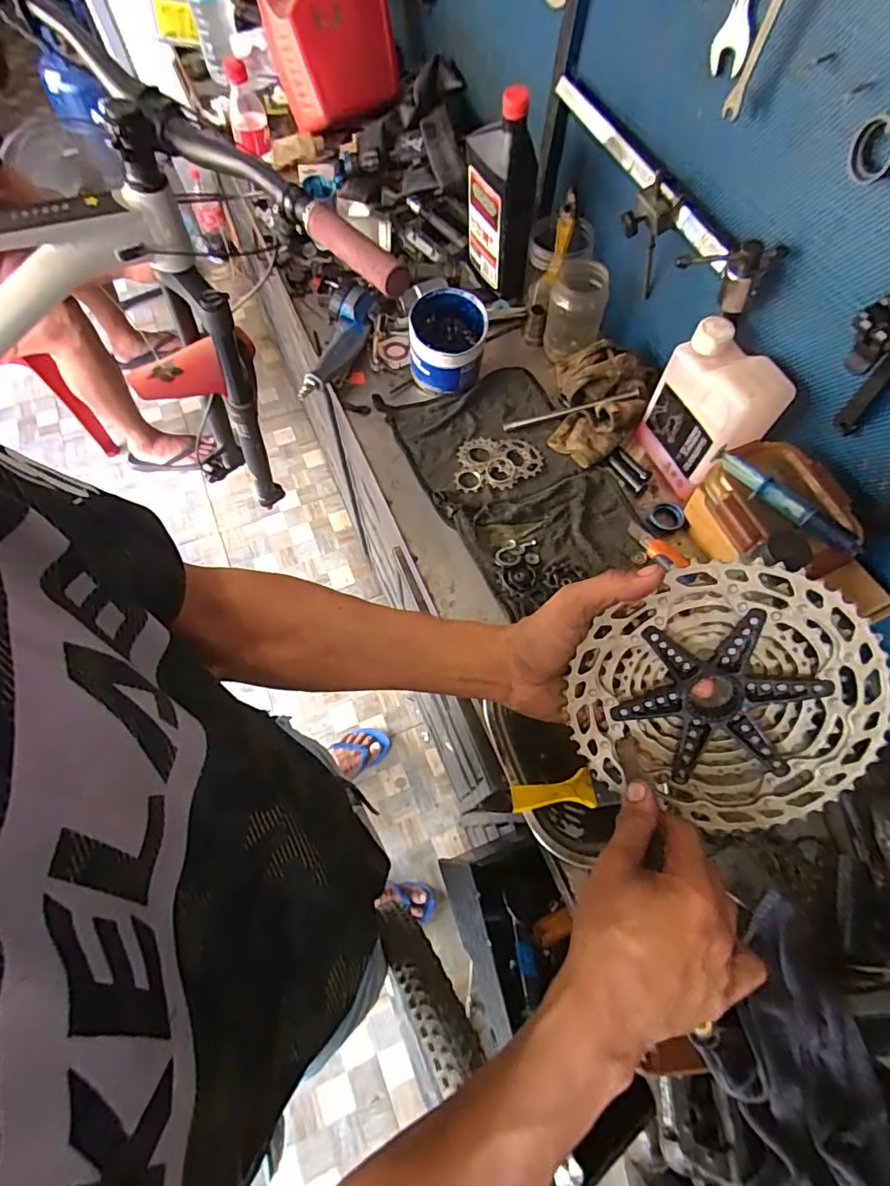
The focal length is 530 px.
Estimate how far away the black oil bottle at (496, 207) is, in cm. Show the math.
Endpoints: (510, 85), (509, 301)
True span ~ 29.6 cm
Span in the image = sqrt((510 - 509)**2 + (301 - 85)**2) = 216 px
Distance = focal length * true span / span in the image = 530 * 29.6 / 216 = 72.6 cm
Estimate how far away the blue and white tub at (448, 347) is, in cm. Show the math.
Endpoints: (448, 287), (448, 394)
True span ~ 14.6 cm
Span in the image = 394 - 287 = 107 px
Distance = focal length * true span / span in the image = 530 * 14.6 / 107 = 72.3 cm
